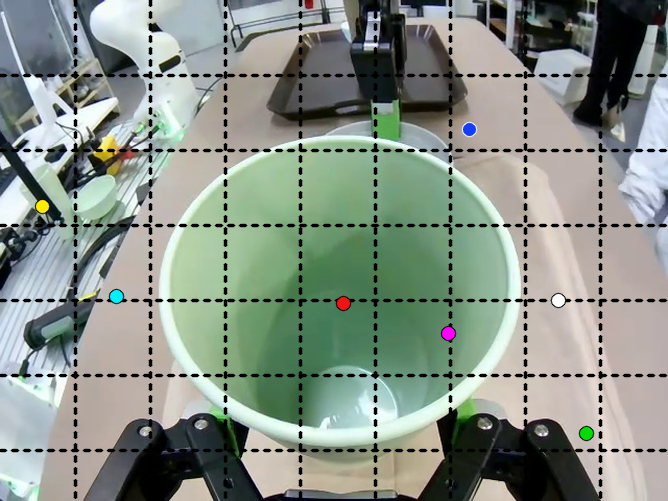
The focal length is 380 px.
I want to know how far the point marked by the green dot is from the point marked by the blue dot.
About 15.3 inches, straight-line.

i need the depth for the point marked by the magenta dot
The camera is 5.2 inches from the point marked by the magenta dot.

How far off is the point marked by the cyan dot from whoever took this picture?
14.0 inches.

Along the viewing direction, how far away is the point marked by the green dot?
I'd estimate 7.6 inches.

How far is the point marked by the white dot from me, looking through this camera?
10.2 inches, roughly.

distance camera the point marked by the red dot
6.6 inches or so.

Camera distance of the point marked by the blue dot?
17.8 inches.

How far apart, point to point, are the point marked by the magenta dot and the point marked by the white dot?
I get 7.2 inches.

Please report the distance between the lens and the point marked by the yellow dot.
Its depth is about 21.8 inches.

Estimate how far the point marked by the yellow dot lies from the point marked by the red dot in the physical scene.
Just about 27.0 inches.

